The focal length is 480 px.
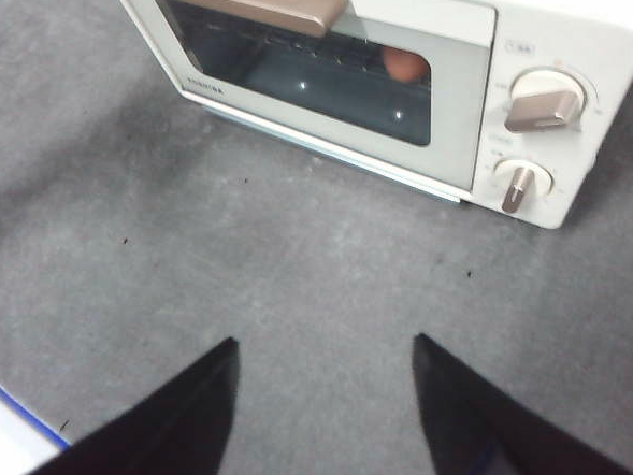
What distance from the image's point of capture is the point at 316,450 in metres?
0.335

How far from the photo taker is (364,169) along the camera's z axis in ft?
1.405

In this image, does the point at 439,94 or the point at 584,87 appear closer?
the point at 584,87

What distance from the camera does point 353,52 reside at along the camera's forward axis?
0.452 metres

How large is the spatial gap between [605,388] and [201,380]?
31.5cm

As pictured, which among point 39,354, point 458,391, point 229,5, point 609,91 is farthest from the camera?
point 39,354

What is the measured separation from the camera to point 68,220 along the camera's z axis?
1.534 feet

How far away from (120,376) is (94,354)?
1.31 inches

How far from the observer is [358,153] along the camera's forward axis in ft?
1.322

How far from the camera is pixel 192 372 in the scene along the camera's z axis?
101 millimetres

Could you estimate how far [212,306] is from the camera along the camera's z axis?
0.399 meters

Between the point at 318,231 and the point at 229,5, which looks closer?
the point at 229,5

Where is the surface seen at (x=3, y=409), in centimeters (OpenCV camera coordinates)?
(-24.9, 13.8, 39.1)

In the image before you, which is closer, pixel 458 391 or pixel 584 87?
pixel 458 391

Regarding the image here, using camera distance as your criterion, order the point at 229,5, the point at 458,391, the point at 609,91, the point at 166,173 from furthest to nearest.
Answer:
the point at 166,173
the point at 229,5
the point at 609,91
the point at 458,391

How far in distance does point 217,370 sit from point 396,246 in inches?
11.95

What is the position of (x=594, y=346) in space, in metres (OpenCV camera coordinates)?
(0.190, 0.075, 0.330)

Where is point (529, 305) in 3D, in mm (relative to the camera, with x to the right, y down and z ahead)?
(154, 50, 351)

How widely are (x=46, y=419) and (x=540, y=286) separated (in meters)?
0.389

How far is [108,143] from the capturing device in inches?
19.85

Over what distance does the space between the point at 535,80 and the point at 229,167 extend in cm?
29.3

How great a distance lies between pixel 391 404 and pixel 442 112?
0.200 metres

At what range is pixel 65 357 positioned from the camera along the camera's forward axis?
0.403 meters
